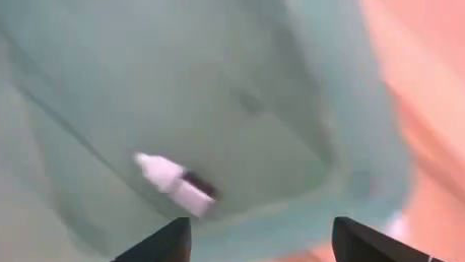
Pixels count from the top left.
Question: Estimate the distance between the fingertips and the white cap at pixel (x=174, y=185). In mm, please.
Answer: Approximately 104 millimetres.

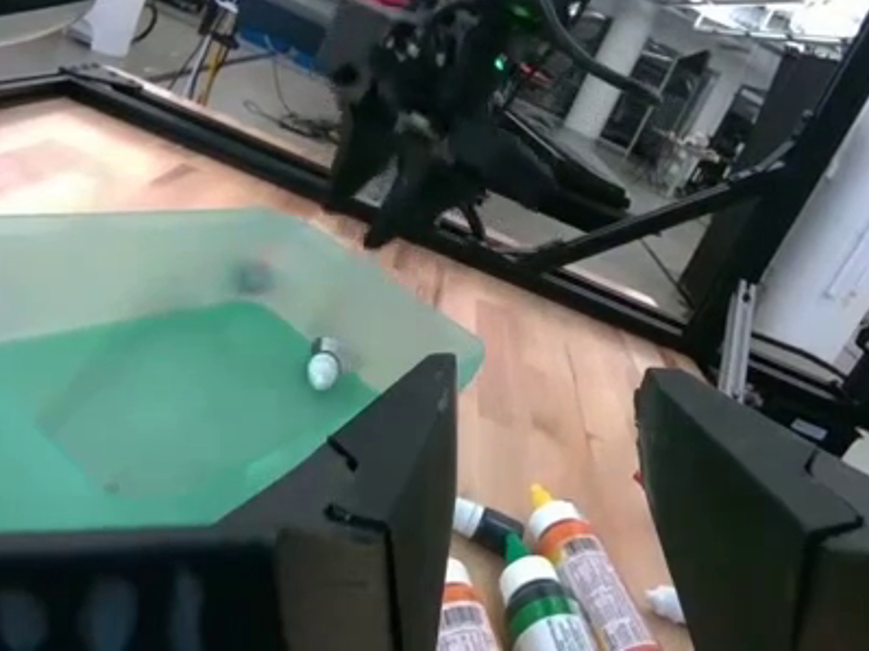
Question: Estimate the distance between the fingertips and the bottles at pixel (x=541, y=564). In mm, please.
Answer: Approximately 233 millimetres.

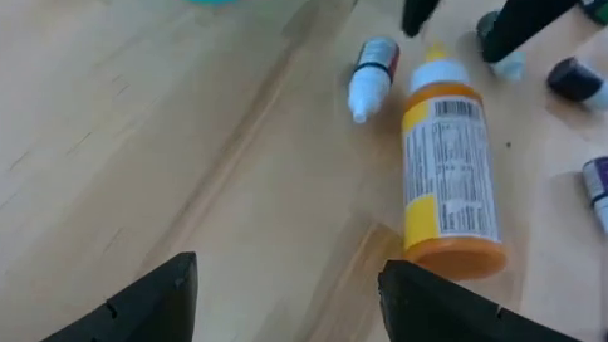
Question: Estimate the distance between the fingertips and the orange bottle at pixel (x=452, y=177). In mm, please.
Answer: Approximately 83 millimetres.

